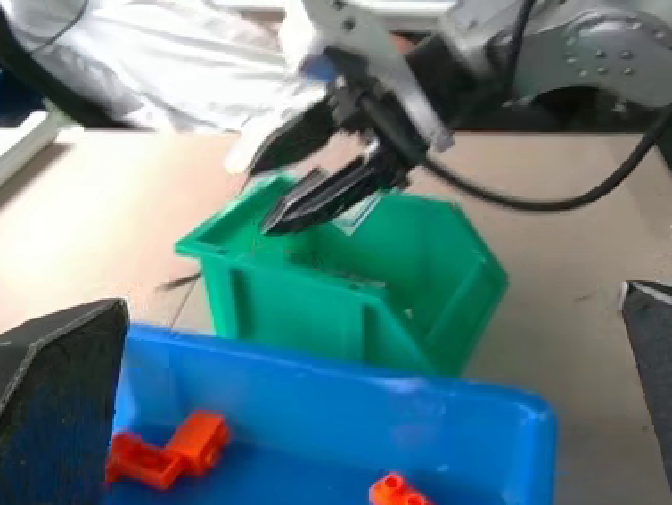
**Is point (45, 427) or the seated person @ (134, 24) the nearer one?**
Point (45, 427).

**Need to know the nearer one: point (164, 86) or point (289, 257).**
Point (289, 257).

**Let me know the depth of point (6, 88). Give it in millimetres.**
Approximately 1084 millimetres.

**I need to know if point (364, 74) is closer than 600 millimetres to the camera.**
Yes.

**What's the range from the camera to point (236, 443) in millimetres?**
Approximately 361 millimetres.

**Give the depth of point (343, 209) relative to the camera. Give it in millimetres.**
Approximately 368 millimetres.

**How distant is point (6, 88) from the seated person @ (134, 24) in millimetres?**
Approximately 223 millimetres.

